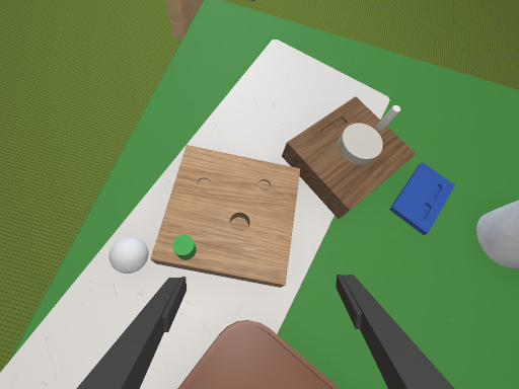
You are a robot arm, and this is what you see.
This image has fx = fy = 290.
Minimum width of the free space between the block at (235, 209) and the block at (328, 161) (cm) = 0.8 cm
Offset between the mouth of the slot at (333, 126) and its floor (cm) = 0.4 cm
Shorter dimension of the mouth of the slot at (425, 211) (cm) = 1.0 cm
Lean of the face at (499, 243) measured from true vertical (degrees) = 1 deg
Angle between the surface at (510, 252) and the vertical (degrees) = 1 deg
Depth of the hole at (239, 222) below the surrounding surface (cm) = 1.9 cm
